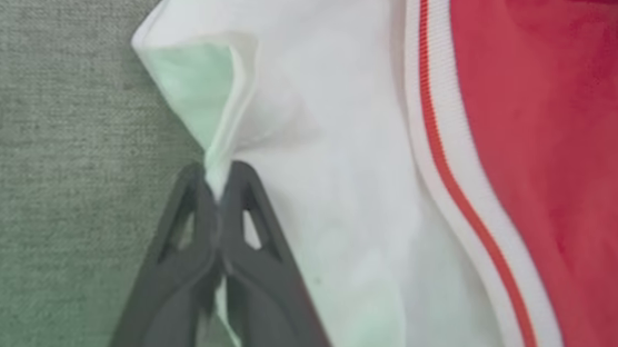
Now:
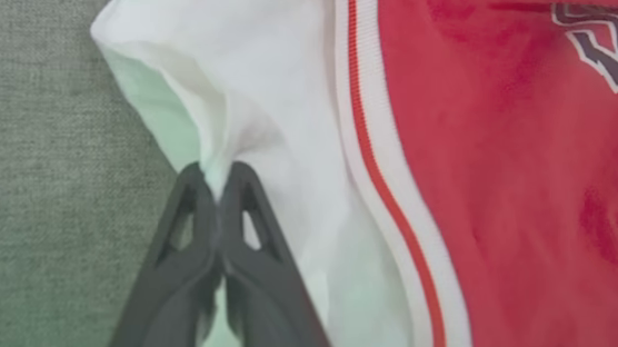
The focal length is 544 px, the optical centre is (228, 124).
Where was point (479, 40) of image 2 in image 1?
[558, 32]
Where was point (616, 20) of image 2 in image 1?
out of view
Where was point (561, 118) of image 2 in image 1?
out of view
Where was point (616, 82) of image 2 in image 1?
out of view
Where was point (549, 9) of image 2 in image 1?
out of view
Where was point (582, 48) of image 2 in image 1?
out of view
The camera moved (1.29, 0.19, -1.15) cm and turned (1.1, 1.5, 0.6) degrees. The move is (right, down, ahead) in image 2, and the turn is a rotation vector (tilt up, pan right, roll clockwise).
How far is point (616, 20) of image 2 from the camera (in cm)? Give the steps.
Same point in image 1: out of view, so can't triangulate
Depth ≈ 18.5 cm
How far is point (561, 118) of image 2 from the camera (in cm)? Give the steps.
Same point in image 1: out of view, so can't triangulate
Depth ≈ 16.4 cm
